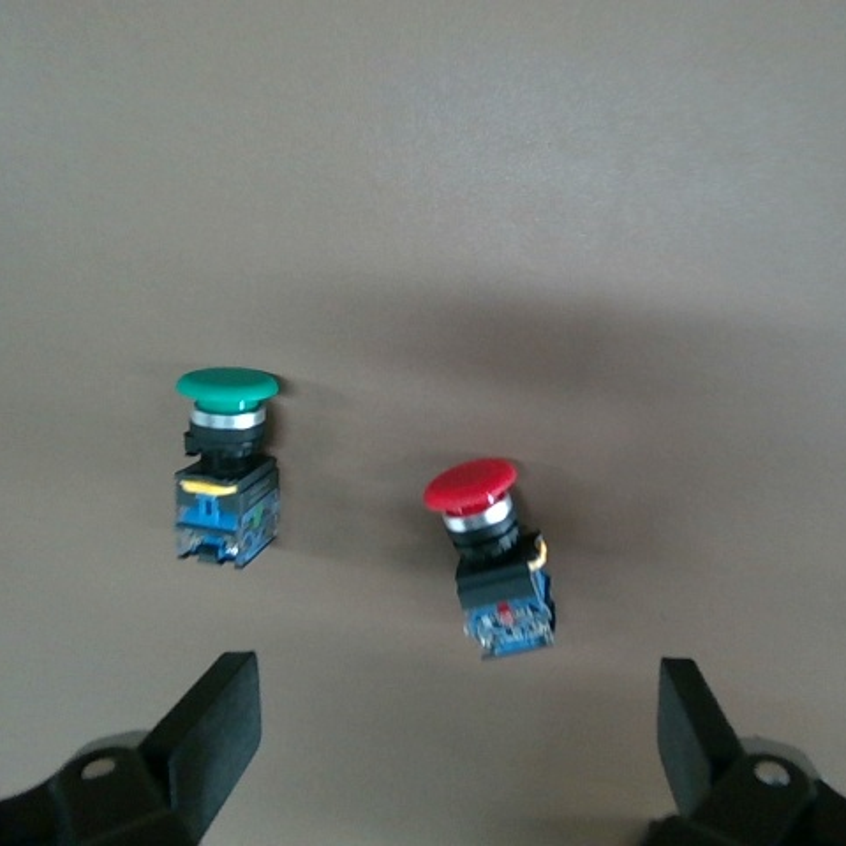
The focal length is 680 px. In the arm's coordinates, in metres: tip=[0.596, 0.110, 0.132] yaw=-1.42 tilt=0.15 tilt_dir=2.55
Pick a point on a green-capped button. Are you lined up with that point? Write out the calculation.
Green-capped button: pixel (217, 388)
Going straight down, the gripper lands at: (507, 514)
Gap right in the picture ≈ -0.110 m
Gap up in the picture ≈ 0.052 m
Picture right, in the arm's axes = (cos(yaw), sin(yaw)) = (cos(-1.42), sin(-1.42)) = (0.150, -0.989)
Picture up, in the arm's axes = (-sin(yaw), cos(yaw)) = (0.989, 0.150)
Move = gap right * picture right + gap up * picture up = -0.110 * (0.150, -0.989) + 0.052 * (0.989, 0.150) = (0.035, 0.117) m
Goal = tip + move = (0.596, 0.110) + (0.035, 0.117) = (0.631, 0.227) m
Distance to move = sqrt(0.035^2 + 0.117^2) = 0.122 m
Lined up (within 0.02 m)? 0.122 >= 0.02, so no
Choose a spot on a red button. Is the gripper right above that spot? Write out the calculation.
Red button: pixel (473, 485)
Going straight down, the gripper lands at: (507, 514)
Gap right in the picture ≈ -0.013 m
Gap up in the picture ≈ 0.012 m
Picture right, in the arm's axes = (cos(yaw), sin(yaw)) = (cos(-1.42), sin(-1.42)) = (0.150, -0.989)
Picture up, in the arm's axes = (-sin(yaw), cos(yaw)) = (0.989, 0.150)
Move = gap right * picture right + gap up * picture up = -0.013 * (0.150, -0.989) + 0.012 * (0.989, 0.150) = (0.010, 0.015) m
Goal = tip + move = (0.596, 0.110) + (0.010, 0.015) = (0.606, 0.125) m
Distance to move = sqrt(0.010^2 + 0.015^2) = 0.018 m
Lined up (within 0.02 m)? 0.018 < 0.02, so yes
